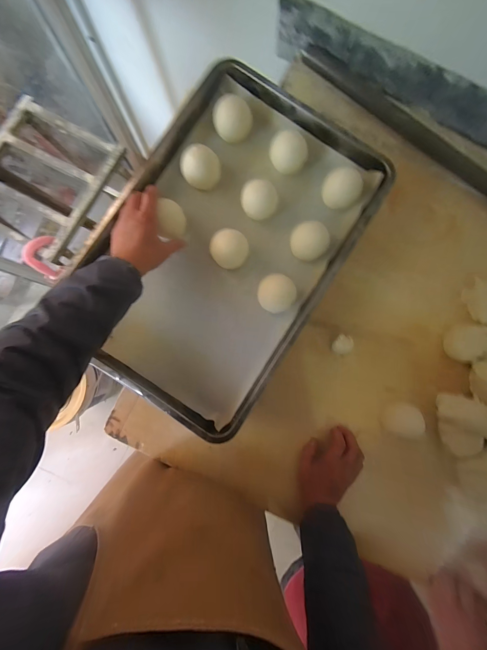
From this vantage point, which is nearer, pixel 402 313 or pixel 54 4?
pixel 402 313

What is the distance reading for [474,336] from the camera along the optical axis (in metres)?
0.548

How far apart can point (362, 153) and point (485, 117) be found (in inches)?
13.70

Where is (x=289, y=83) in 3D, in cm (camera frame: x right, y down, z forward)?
(10.3, -54.5, 58.8)

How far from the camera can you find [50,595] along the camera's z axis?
171mm

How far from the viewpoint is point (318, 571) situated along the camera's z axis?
461 mm

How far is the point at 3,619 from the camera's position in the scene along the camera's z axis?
0.145 metres

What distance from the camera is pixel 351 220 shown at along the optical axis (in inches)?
19.51

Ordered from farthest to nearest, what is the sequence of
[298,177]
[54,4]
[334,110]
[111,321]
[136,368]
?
[54,4], [334,110], [298,177], [136,368], [111,321]

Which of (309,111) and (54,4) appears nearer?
(309,111)

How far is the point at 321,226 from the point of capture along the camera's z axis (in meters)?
0.461

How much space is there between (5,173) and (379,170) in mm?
812

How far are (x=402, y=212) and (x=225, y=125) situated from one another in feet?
1.366

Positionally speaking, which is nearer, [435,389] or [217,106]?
[217,106]

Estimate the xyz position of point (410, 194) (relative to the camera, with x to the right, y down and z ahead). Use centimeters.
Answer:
(36.3, -28.5, 56.7)

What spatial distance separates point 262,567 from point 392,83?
2.987 ft

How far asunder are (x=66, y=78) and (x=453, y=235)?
121.5 centimetres

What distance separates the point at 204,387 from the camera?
47.9cm

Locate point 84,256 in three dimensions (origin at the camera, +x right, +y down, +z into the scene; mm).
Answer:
(-274, -118, 450)

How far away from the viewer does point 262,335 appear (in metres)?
0.483

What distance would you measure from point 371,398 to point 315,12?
78.9 centimetres

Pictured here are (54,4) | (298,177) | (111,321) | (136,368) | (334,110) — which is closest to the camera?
(111,321)

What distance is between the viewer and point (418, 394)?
0.534m
